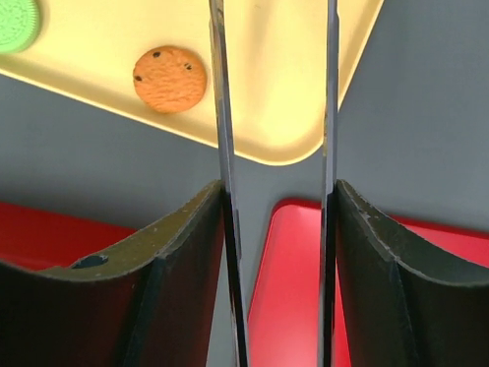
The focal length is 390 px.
how far forward along the gripper's axis is the orange chip cookie @ [171, 79] relative to the finger tips
Use a full sentence.
Depth-wise, along the approach, the orange chip cookie @ [171, 79] lies in front of the fingers by 3.7 inches.
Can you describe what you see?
I see my two gripper fingers over a grey surface, with a pale yellow tray holding an orange speckled round item and part of a green one, and red objects nearby.
Can you confirm the green cookie @ [3, 13] lies to the right of the end effector?
nope
Which way should I jog the tool to line it up with the orange chip cookie @ [171, 79], left or right? Use a full sentence.
From the hand's current position, the orange chip cookie @ [171, 79] is to the left.
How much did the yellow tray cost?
I can't tell from the photo.
Please tell me the depth of the green cookie @ [3, 13] as seen from the camera. Use a full sentence.
Measured from the camera, the green cookie @ [3, 13] is 8.4 inches away.
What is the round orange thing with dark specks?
It looks like a chip cookie.
